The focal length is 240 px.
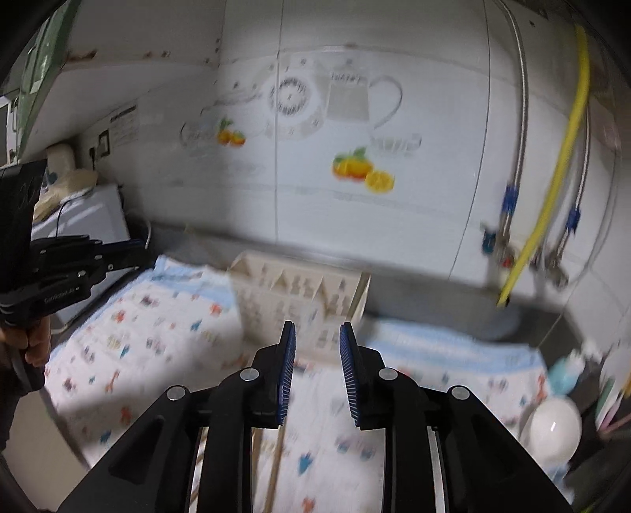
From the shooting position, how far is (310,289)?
0.365 metres

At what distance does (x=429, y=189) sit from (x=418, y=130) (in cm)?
9.3

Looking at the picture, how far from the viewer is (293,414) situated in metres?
0.292

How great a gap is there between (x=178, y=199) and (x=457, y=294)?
620 mm

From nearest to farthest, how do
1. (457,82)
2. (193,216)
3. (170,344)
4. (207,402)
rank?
1. (207,402)
2. (457,82)
3. (170,344)
4. (193,216)

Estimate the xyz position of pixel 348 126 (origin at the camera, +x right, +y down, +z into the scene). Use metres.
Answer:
(0.050, -0.212, 0.316)

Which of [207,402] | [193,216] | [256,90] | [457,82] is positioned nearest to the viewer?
[207,402]

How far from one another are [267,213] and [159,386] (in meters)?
0.362

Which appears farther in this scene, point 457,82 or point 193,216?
point 193,216

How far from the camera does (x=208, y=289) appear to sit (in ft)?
1.649

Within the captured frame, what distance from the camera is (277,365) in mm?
86

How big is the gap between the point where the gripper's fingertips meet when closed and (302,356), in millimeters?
261

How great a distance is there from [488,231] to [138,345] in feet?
2.136

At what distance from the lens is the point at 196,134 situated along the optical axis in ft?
1.279

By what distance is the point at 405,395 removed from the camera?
0.217 feet

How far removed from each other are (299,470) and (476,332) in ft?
1.314

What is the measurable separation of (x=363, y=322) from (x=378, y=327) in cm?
2.9

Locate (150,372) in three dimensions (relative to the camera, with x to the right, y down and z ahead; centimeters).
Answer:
(-27.9, 17.5, 31.4)

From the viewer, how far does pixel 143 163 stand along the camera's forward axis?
46.7 cm

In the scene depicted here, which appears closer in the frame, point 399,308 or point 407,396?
point 407,396

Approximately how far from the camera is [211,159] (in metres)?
0.412

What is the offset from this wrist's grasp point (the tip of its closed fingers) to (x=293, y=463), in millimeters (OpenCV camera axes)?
(-28, 207, 100)

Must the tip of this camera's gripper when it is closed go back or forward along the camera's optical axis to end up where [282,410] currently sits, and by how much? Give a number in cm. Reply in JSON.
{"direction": "back", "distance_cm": 5.9}

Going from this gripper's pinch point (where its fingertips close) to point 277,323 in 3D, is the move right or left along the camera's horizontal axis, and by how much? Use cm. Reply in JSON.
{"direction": "left", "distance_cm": 5.5}

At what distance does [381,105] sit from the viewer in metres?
0.284

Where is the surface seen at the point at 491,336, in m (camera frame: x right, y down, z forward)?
(0.362, 0.140, 0.388)

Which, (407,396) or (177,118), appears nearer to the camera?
(407,396)
